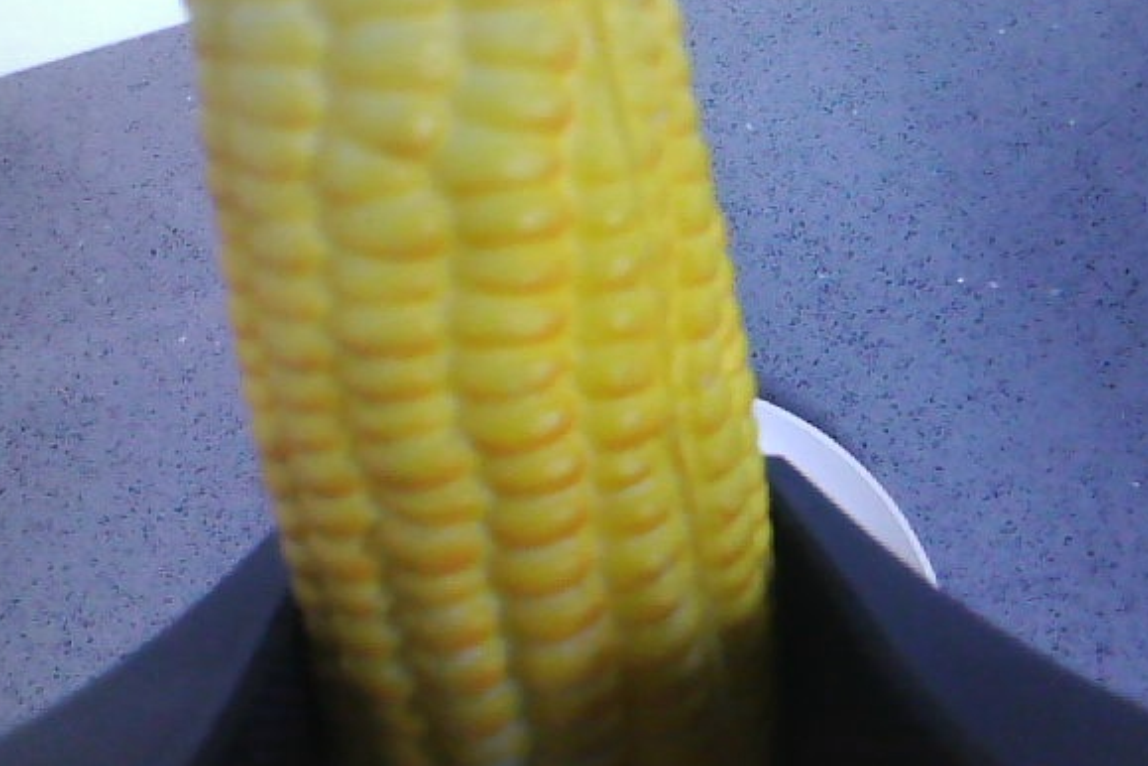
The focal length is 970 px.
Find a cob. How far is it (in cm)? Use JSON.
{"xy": [480, 274], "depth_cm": 7.5}
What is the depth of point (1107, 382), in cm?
39.2
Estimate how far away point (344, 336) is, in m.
0.08
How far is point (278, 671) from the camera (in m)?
0.08
